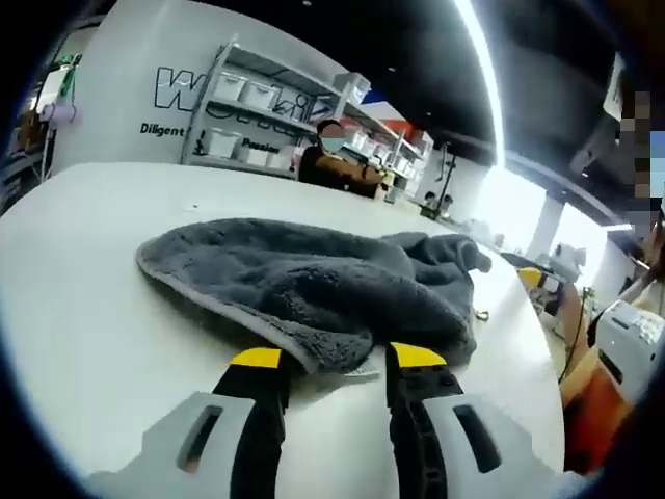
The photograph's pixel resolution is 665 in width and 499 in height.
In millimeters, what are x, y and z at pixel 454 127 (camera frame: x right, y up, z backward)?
(2596, 2682, -3798)

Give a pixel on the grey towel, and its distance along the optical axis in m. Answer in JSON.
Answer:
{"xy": [312, 286], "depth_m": 0.147}

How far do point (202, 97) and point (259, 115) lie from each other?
78.4cm

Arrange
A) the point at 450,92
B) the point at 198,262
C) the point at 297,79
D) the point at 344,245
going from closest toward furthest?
the point at 198,262, the point at 344,245, the point at 297,79, the point at 450,92

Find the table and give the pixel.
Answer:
(83, 301)

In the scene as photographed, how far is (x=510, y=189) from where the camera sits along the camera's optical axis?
13.543 feet

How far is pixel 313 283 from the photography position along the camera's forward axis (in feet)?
0.480

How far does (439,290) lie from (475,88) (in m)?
3.593

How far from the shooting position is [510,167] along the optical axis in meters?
4.018

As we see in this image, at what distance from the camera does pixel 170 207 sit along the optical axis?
0.285m

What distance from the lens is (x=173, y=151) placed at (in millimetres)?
1715

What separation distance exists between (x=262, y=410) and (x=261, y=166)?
89.18 inches

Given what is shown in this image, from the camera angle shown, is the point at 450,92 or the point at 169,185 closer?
the point at 169,185

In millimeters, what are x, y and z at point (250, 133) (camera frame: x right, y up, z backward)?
(-1052, 1421, -2295)

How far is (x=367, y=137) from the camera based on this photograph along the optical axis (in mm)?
2930

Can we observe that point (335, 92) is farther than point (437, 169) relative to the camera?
No

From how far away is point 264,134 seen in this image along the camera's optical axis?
242.6cm

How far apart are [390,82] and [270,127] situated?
7.205ft

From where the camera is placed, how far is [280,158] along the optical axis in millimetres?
2198
